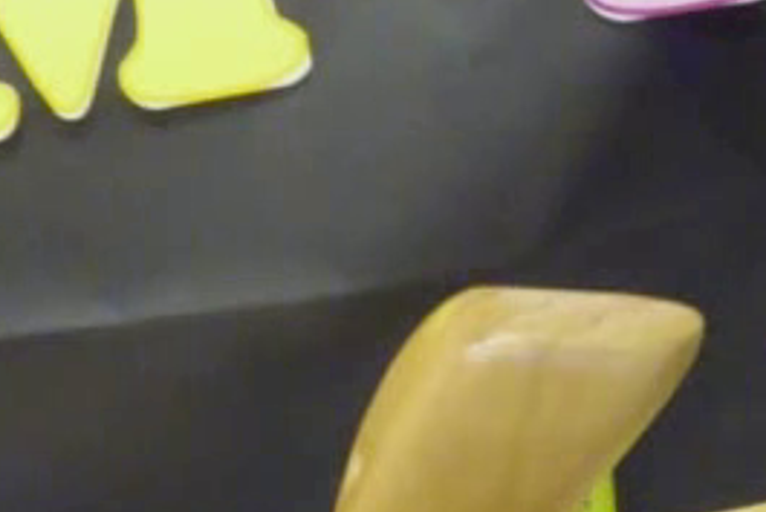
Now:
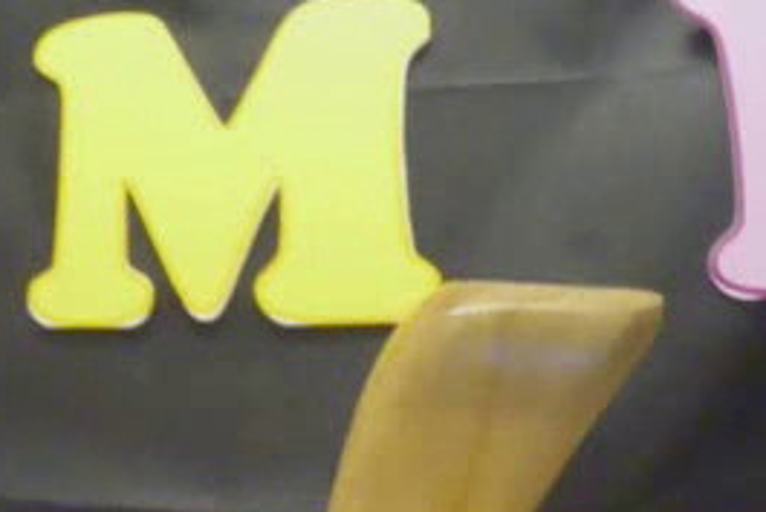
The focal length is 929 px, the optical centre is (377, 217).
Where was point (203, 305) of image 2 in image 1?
[70, 104]
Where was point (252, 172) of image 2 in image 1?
out of view
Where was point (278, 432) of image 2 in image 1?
[164, 226]
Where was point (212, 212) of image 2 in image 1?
[67, 11]
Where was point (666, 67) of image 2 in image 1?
out of view
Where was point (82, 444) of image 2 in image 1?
out of view
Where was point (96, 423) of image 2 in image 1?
out of view
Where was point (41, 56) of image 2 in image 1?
out of view
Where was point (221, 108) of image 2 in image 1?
out of view
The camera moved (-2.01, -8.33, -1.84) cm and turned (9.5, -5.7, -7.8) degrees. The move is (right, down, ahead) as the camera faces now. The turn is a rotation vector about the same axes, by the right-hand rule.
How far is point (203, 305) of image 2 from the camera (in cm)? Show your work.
Same point in image 1: (70, 104)
Lens distortion: too large to triangulate
Depth ≈ 71.7 cm
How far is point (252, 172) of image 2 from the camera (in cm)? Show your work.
Same point in image 1: out of view, so can't triangulate
Depth ≈ 72.3 cm
